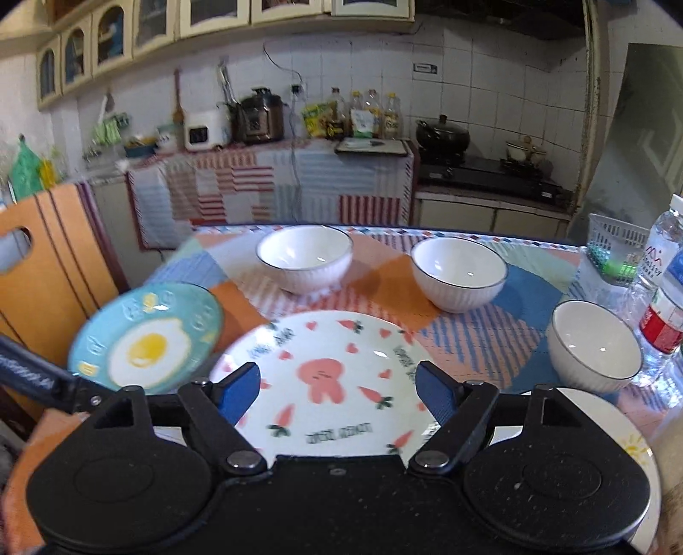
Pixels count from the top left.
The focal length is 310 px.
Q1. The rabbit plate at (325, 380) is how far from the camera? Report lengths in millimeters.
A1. About 281 millimeters

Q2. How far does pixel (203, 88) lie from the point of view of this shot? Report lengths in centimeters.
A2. About 134.8 centimeters

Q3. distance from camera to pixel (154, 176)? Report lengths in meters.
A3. About 1.240 meters

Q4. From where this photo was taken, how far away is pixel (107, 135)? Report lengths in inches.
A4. About 54.5 inches

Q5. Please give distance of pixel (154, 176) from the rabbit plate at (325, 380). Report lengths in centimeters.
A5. About 142.8 centimeters

